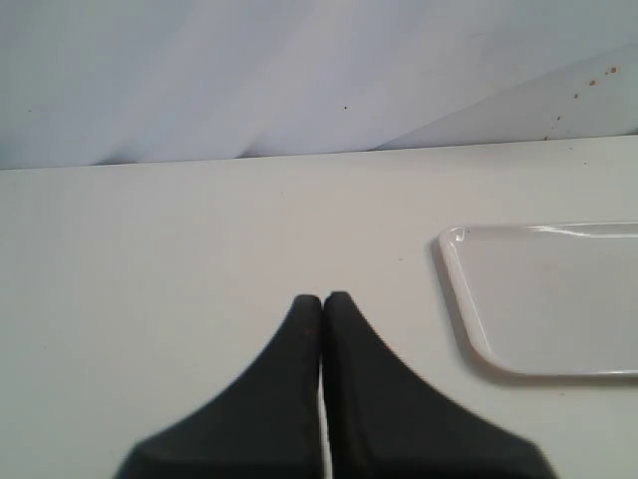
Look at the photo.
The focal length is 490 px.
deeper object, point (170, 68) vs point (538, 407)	point (170, 68)
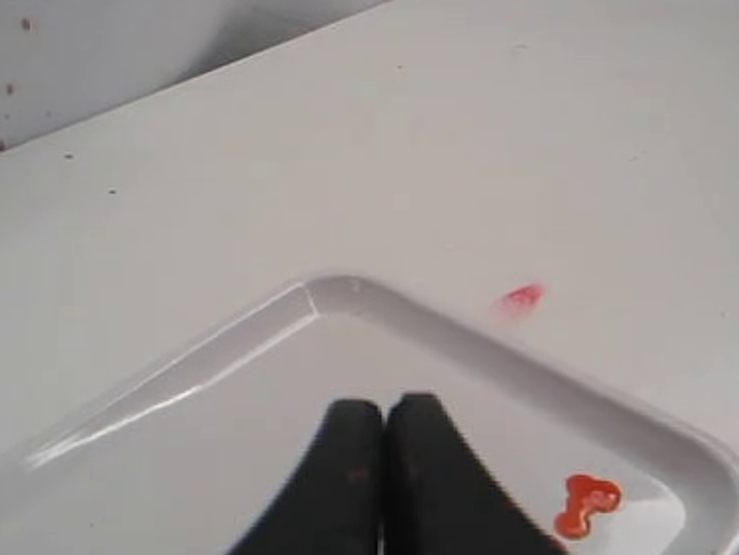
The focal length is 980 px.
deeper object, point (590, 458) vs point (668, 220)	point (668, 220)
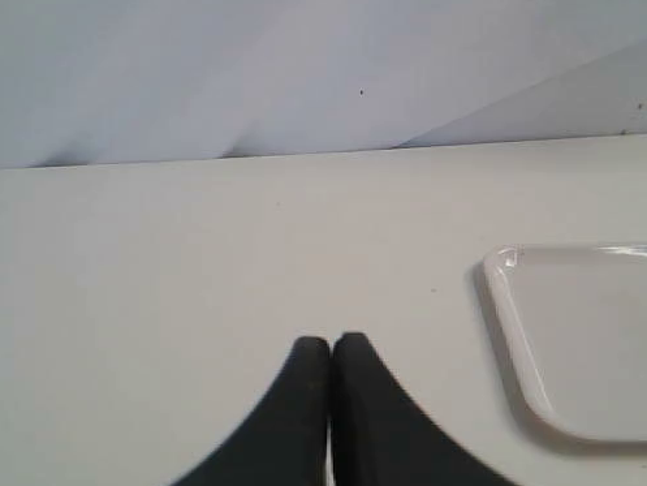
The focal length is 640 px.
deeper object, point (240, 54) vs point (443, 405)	point (240, 54)
